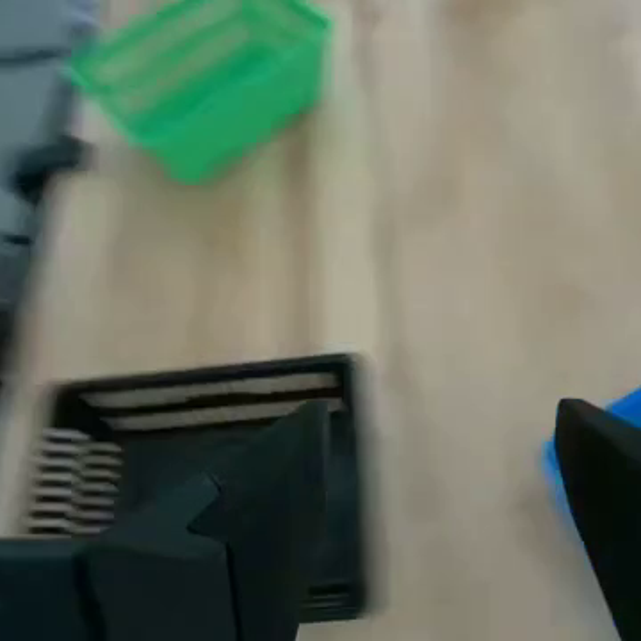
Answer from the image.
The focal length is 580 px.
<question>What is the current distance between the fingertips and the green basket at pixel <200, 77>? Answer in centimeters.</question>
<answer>The green basket at pixel <200, 77> is located 41.8 centimeters from the end effector's fingertips.</answer>
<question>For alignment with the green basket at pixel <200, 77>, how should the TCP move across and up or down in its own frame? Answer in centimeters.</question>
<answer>To center the green basket at pixel <200, 77> on the tool axis, the gripper moves 15.6 centimeters to the left and 7.8 centimeters up.</answer>
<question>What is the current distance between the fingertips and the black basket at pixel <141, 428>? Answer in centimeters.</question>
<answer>The black basket at pixel <141, 428> is located 24.7 centimeters from the end effector's fingertips.</answer>
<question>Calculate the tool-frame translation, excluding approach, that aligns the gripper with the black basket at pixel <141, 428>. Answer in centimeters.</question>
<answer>The alignment correction needed for the black basket at pixel <141, 428> in the tool frame is 14.3 centimeters to the left and 10.5 centimeters down.</answer>
